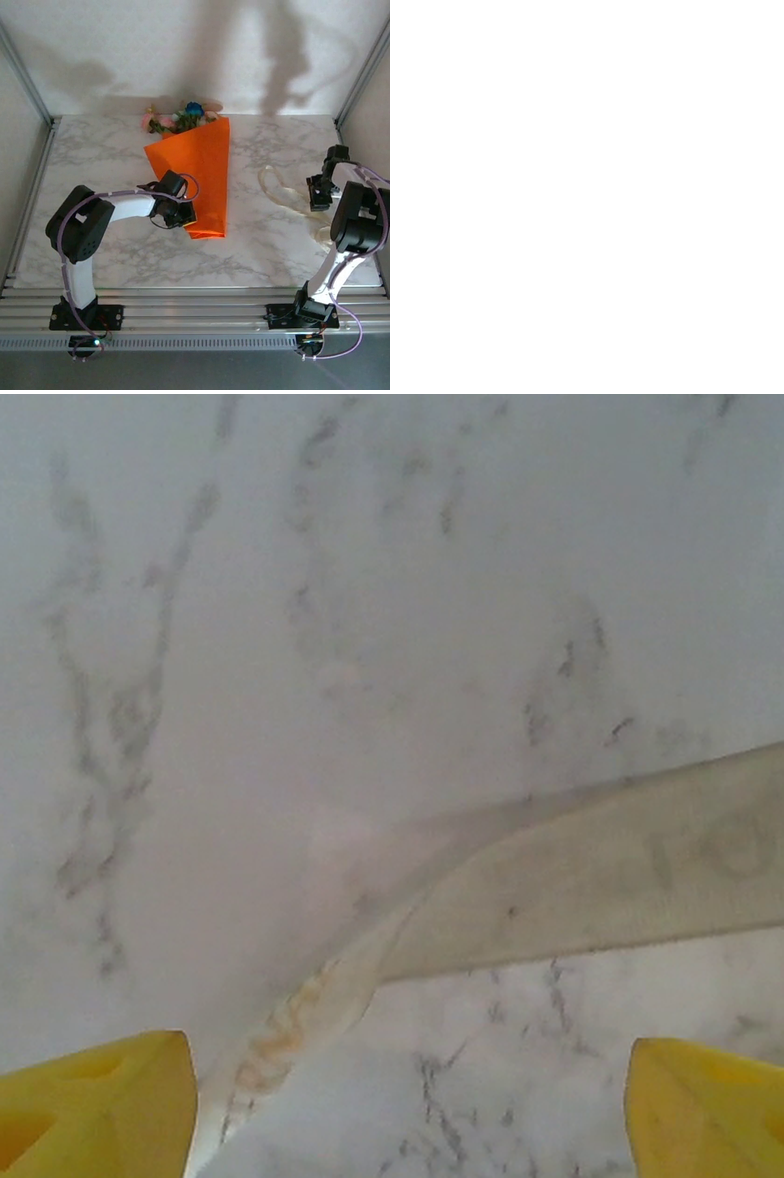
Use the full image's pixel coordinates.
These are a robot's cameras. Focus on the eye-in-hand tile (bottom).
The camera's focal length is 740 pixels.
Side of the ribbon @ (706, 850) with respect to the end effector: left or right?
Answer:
right
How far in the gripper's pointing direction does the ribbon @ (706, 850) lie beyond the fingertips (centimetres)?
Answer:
approximately 2.3 centimetres
